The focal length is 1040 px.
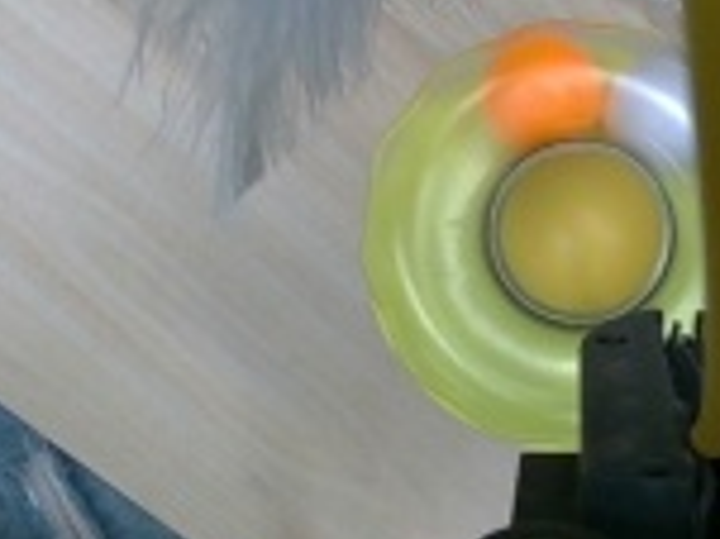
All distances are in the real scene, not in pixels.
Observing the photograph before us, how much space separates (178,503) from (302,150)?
0.435 feet

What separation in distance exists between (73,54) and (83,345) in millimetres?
96

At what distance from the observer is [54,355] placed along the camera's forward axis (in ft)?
1.246

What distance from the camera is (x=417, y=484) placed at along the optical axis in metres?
0.375

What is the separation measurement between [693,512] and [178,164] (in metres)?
0.304

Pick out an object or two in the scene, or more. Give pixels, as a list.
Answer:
- orange ball (550,88)

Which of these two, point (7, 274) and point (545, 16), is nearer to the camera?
point (545, 16)

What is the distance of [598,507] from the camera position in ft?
0.262

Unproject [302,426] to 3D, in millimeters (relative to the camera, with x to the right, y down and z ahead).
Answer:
(-18, 56, 376)

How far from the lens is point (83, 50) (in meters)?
0.362

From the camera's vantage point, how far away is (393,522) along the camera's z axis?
37.8cm

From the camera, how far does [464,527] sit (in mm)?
376

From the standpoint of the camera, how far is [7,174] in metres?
0.371

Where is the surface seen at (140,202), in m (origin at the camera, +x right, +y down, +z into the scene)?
(-0.069, -0.022, 0.369)

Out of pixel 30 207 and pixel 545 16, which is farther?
pixel 30 207

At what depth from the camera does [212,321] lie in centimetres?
37.3

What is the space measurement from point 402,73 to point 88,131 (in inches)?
4.07
